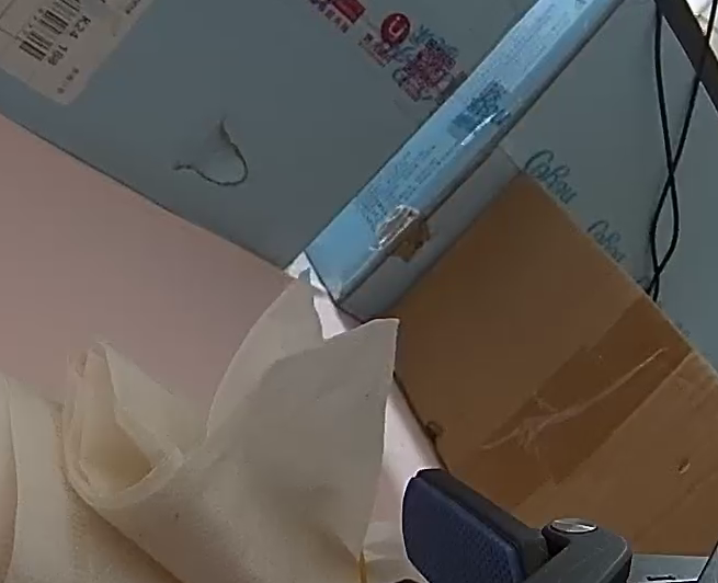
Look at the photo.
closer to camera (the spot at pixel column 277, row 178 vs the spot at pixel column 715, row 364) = spot at pixel column 277, row 178
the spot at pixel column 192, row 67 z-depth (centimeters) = 37
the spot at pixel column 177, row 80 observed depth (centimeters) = 37
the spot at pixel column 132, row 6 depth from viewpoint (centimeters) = 33
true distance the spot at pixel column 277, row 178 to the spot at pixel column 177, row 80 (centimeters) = 8
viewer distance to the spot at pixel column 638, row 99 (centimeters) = 51
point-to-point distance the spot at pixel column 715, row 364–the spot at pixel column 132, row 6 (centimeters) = 63
